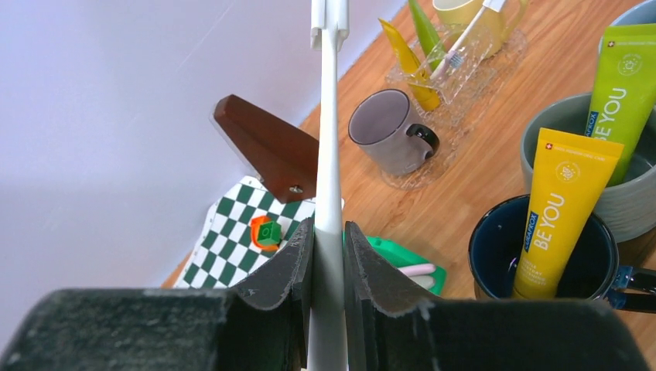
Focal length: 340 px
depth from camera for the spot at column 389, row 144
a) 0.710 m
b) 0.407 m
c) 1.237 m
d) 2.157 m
b
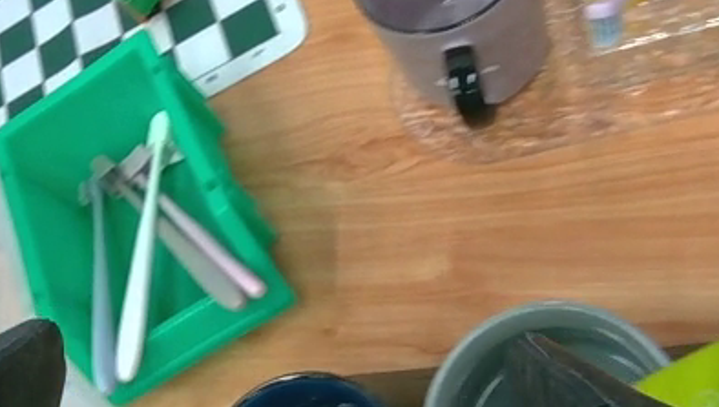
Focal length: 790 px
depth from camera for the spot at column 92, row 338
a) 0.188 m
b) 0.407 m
b
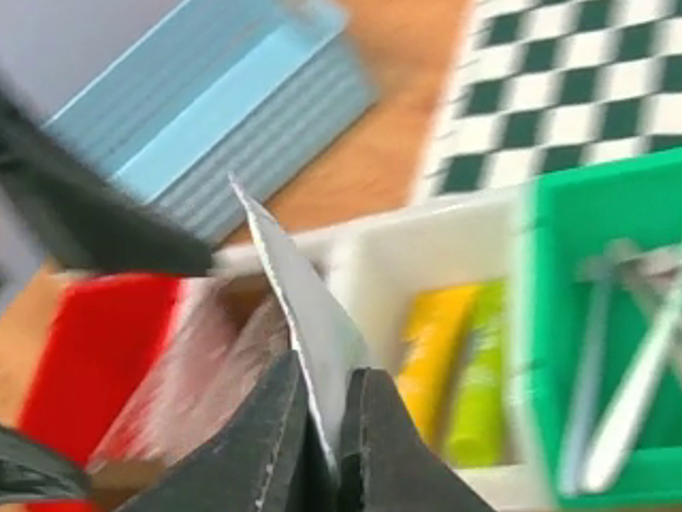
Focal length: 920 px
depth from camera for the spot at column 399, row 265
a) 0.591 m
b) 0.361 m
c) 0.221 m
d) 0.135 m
a
